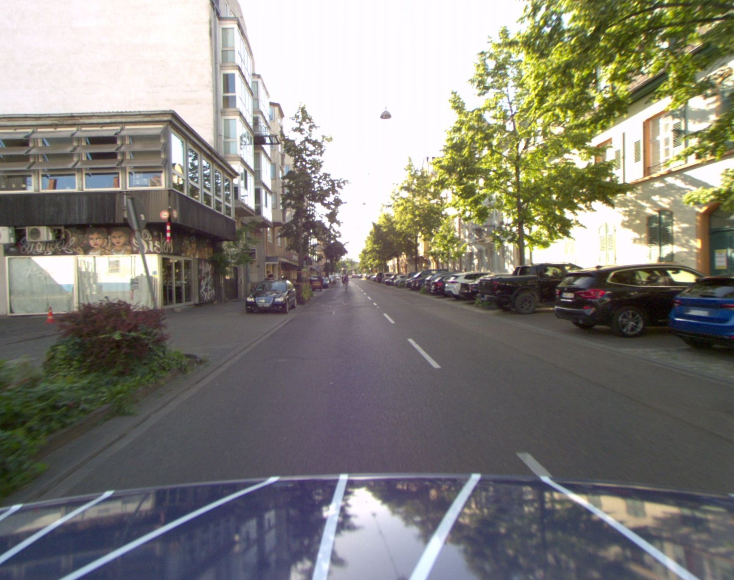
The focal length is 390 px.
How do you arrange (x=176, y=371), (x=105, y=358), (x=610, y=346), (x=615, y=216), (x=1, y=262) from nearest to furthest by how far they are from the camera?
(x=105, y=358) → (x=176, y=371) → (x=610, y=346) → (x=1, y=262) → (x=615, y=216)

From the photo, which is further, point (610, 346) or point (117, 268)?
point (117, 268)

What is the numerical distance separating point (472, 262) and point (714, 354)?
33.3 metres

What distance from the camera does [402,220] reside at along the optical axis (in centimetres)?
4243

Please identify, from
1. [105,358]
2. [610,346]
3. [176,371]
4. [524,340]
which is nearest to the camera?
[105,358]

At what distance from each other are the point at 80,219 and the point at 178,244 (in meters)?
3.91

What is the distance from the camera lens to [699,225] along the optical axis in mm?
14550

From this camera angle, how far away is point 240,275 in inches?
1037

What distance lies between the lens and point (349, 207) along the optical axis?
31.0 metres

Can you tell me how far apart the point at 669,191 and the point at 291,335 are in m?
15.4

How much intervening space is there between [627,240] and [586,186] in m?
4.04

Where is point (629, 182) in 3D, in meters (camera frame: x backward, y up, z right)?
(-17.79, 4.74, 11.45)

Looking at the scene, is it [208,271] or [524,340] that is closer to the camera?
[524,340]

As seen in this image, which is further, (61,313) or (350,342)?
(61,313)

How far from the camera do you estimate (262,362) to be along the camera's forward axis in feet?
25.3

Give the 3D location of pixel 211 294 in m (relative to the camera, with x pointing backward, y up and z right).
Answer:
(-20.03, -0.24, -8.20)

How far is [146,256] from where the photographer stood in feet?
48.1

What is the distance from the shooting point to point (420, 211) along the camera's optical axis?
149 ft

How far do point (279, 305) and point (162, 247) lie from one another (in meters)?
5.18

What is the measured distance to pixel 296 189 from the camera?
89.5ft

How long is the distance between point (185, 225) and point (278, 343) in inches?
294

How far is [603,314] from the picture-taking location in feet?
29.9

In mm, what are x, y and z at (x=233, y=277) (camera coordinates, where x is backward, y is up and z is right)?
(-25266, 804, -8871)
